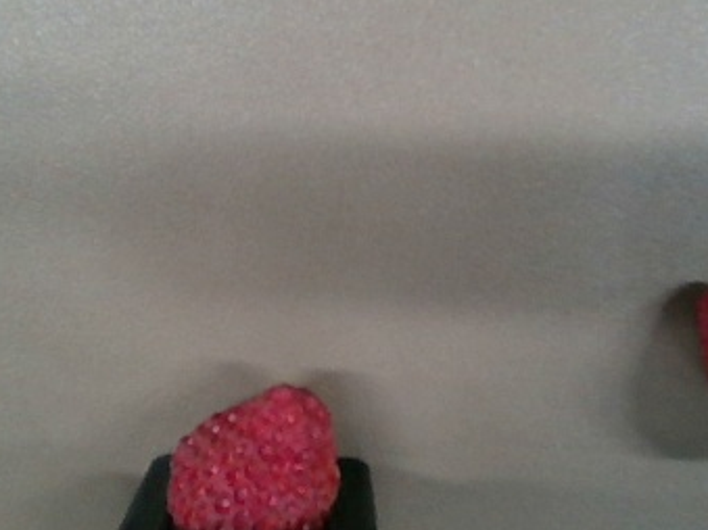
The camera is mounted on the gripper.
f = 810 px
the depth at the surface at 46,259? Answer: Roughly 14.5 cm.
If you stretched a string from the surface at 399,30 straight to the surface at 19,113, how long would it be? Answer: ~6.8 cm
how about the surface at 124,497, is it farther than 10 cm from the camera
Yes or no? Answer: yes
Need depth of the surface at 399,30 from the camera. Answer: Maybe 13.7 cm.
i need the depth for the surface at 567,234 Answer: I'd say 14.7 cm.
Say the depth of the surface at 606,57. Answer: It's roughly 13.9 cm from the lens.
depth from camera for the surface at 594,405 Answer: It's 15.6 cm away.
Say the depth of the surface at 19,113. Answer: Its depth is about 13.8 cm.
